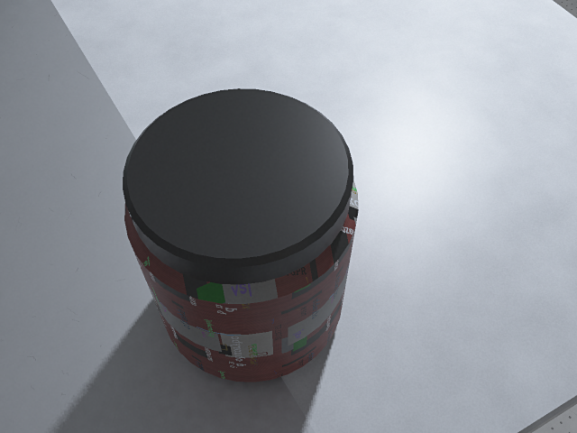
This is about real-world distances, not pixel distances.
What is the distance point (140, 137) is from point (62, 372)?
0.404ft

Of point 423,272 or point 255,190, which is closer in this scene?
point 255,190

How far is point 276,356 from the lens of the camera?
0.759 ft

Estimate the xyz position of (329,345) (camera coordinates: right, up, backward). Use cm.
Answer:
(1.9, -6.0, -26.7)

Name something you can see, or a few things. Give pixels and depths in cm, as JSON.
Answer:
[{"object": "jar", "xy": [243, 229], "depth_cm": 18.2}]

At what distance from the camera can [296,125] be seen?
208 mm

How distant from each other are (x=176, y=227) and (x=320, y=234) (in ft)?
0.15

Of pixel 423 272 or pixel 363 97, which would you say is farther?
pixel 363 97

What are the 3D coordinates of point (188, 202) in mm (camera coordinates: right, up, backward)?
(-33, 5, -188)

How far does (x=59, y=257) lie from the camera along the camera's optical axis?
0.964ft

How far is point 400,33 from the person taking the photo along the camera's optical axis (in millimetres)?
400

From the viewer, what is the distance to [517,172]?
0.33 meters

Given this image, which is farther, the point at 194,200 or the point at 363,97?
the point at 363,97

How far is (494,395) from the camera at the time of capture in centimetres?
25.3

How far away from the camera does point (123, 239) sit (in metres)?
0.30

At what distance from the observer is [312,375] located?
0.848 ft

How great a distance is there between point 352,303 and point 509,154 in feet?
0.45

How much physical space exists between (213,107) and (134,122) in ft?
0.50
